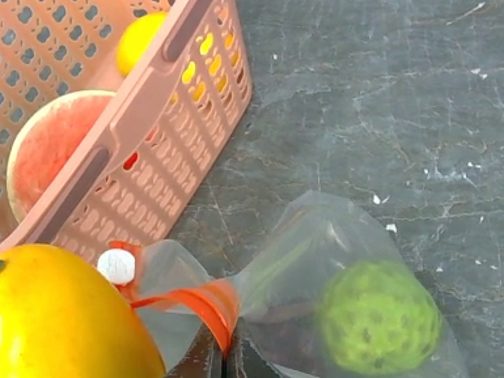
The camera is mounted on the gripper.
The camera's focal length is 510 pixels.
Question: Test: the bumpy green ball width greater than 2 inches? Yes or no?
Answer: Yes.

Question: Compare the depth of the yellow fruit at (43, 342) and the bumpy green ball. Which is farther?
Answer: The bumpy green ball.

Question: What is the depth value of the watermelon slice? No need to be exact.
Answer: 16 inches.

